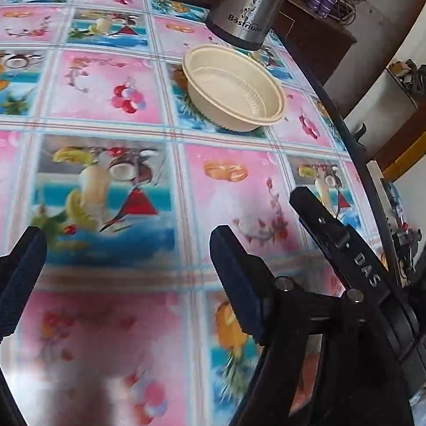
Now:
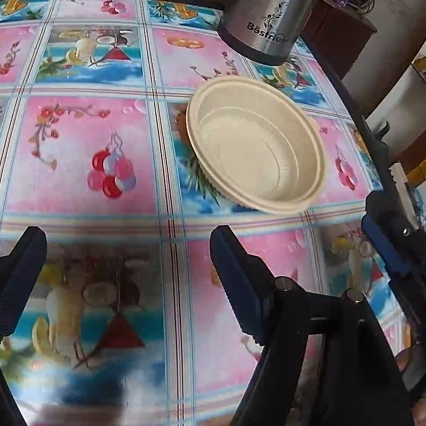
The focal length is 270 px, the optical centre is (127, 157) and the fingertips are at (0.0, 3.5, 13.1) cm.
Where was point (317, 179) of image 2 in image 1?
[278, 111]
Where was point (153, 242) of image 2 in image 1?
[160, 141]
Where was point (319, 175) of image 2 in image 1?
[280, 109]
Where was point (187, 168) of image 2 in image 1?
[182, 101]
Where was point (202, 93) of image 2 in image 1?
[191, 52]
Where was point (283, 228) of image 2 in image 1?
[257, 149]
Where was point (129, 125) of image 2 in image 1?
[139, 72]
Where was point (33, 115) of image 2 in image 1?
[67, 61]
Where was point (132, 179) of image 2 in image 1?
[143, 103]
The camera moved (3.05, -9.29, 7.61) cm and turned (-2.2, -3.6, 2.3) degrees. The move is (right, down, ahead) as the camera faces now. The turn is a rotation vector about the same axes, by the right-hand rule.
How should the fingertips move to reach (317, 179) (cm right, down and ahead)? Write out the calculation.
Same point in image 1: (278, 111)
Lens distortion: too large to triangulate
Estimated depth ~ 19.4 cm
Right of the camera ~ 16.7 cm
Down from the camera ~ 1.9 cm
Offset = (right, down, depth) - fingertips = (16.7, 1.9, 19.4) - (0.0, 3.5, 13.1) = (16.7, -1.6, 6.3) cm
Between the fingers? no
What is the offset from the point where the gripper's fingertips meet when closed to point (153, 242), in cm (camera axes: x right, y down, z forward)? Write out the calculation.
Same point in image 1: (160, 141)
Lens distortion: small
Without the rotation = (160, 141) rotated by (2.2, 3.6, -2.3) degrees = (177, 129)
Disparity in y = 129 - 242 = -113 px
Pixels from centre = 129 - 157 = -28 px
Depth = (focal length * move down - pixels from centre * move ahead) / disparity = (270 * (-9.29) - (-28) * 7.61) / (-113) = (-2508.3 - (-213.08)) / (-113) = -2295.22 / (-113) = 20.3 cm
Right of the camera ~ 2.1 cm
Down from the camera ~ 6.6 cm
Offset = (right, down, depth) - fingertips = (2.1, 6.6, 20.3) - (0.0, 3.5, 13.1) = (2.1, 3.1, 7.2) cm
Between the fingers? no
